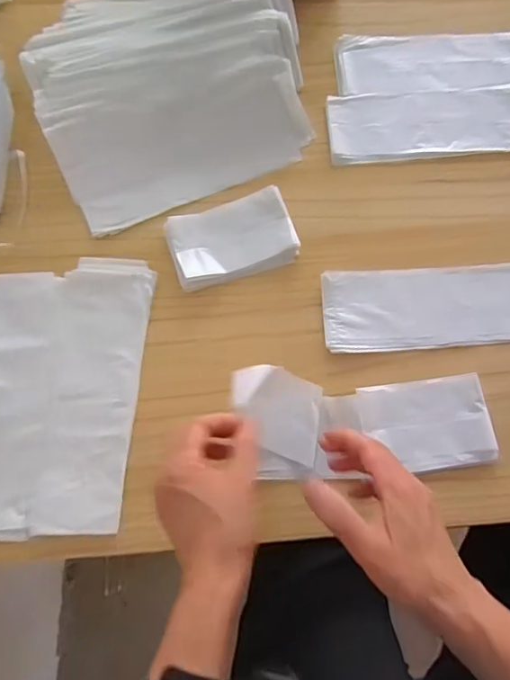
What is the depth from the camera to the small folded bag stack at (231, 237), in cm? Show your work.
Opposite edges: (171, 257), (291, 221)
True size across the view: about 13.4 cm
Size in the image = sqrt((291 - 171)^2 + (257 - 221)^2) = 125 px
Focal length: about 520 px
Depth = focal length * true size / size in the image = 520 * 13.4 / 125 = 55.7 cm
